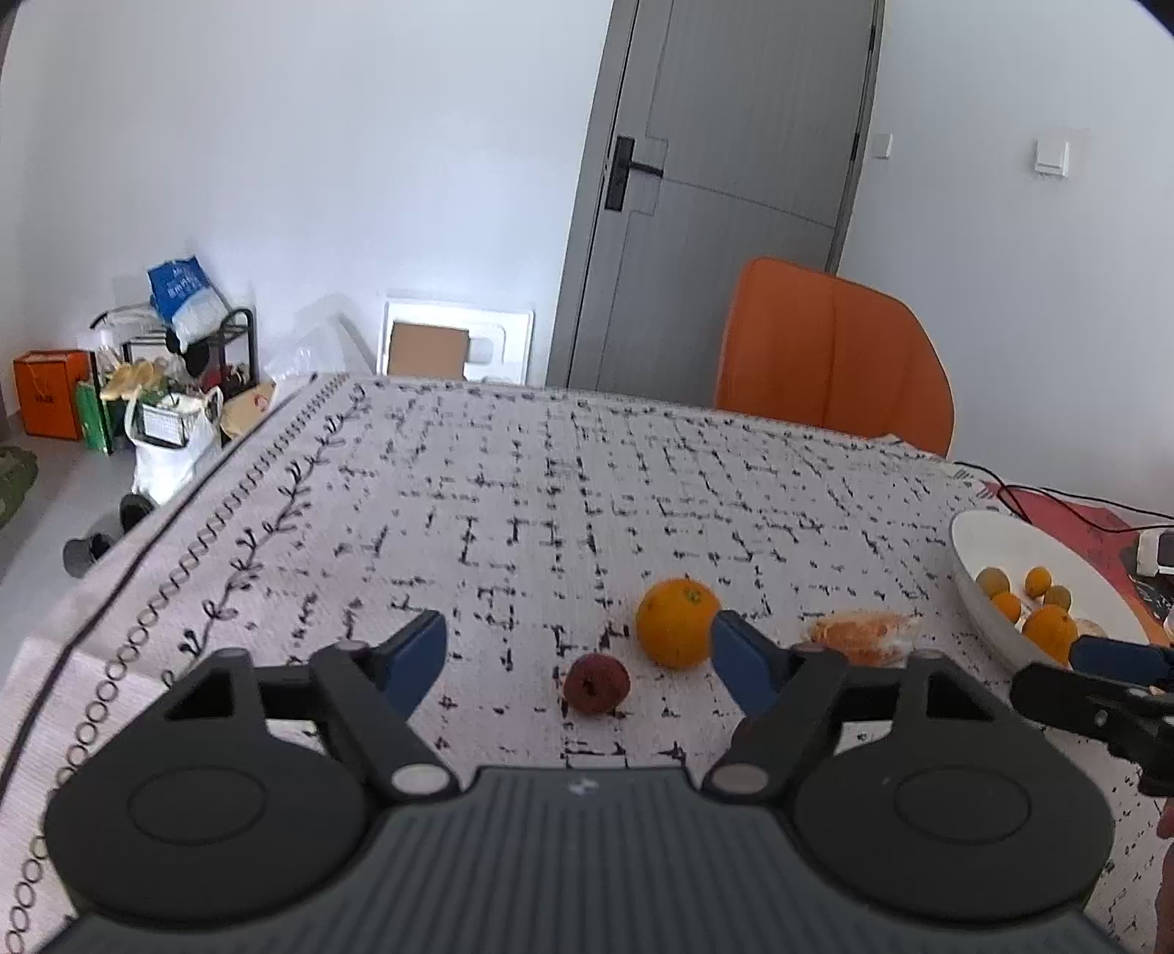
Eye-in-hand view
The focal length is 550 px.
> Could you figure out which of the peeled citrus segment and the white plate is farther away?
That's the white plate.
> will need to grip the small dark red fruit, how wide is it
My estimate is 2.3 centimeters.
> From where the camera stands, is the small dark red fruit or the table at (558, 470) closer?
I'd say the small dark red fruit.
